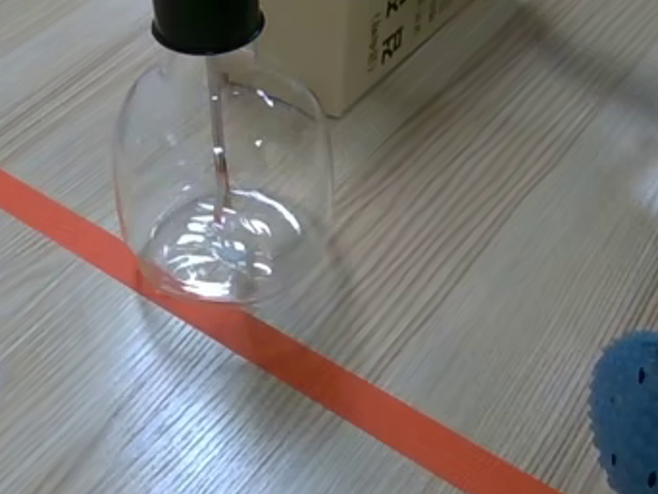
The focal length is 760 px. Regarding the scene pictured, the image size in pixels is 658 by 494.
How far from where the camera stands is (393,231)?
1.196ft

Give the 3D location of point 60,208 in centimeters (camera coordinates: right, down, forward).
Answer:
(-13.5, -2.0, 37.2)

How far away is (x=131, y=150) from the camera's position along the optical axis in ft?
0.956

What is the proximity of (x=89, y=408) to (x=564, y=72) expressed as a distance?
0.316 m

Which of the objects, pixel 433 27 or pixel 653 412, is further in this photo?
pixel 433 27

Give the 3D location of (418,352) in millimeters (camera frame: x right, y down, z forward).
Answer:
(36, 44, 318)

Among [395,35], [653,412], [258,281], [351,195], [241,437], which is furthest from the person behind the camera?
[395,35]

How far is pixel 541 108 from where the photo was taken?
0.427 metres

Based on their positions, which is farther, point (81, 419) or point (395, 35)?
point (395, 35)

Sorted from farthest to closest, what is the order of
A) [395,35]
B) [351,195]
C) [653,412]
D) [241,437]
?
[395,35] → [351,195] → [241,437] → [653,412]

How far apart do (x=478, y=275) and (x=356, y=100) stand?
0.442 feet

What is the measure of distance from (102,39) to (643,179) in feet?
1.041

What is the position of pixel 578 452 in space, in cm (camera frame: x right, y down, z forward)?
(9.3, 7.7, 28.8)

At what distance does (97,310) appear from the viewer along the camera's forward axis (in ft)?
1.081

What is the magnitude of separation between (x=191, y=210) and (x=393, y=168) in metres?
0.131

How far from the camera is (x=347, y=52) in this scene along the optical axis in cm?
39.8

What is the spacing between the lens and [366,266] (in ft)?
1.148

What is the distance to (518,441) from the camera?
0.955 ft

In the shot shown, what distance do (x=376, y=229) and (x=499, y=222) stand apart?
2.26 inches

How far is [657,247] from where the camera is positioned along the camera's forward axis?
1.182 feet

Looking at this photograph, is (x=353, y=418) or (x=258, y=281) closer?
(x=353, y=418)

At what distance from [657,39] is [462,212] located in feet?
0.603

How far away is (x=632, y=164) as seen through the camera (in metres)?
0.397
